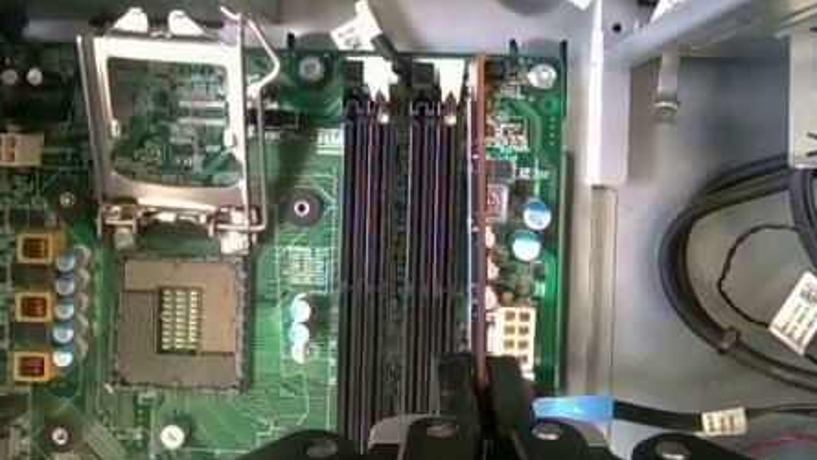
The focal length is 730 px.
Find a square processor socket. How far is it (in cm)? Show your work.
Position in the image: (179, 306)
Opposite edges: (116, 322), (243, 325)
Apparent size = sqrt((243 - 116)**2 + (325 - 322)**2) = 127 px
True size ~ 4.0 cm
Depth = focal length * true size / apparent size = 730 * 4.0 / 127 = 23.0 cm
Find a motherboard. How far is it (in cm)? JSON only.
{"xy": [48, 367], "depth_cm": 22.4}
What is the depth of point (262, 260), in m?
0.229
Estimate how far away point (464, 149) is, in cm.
22.3
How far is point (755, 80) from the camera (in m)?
0.239
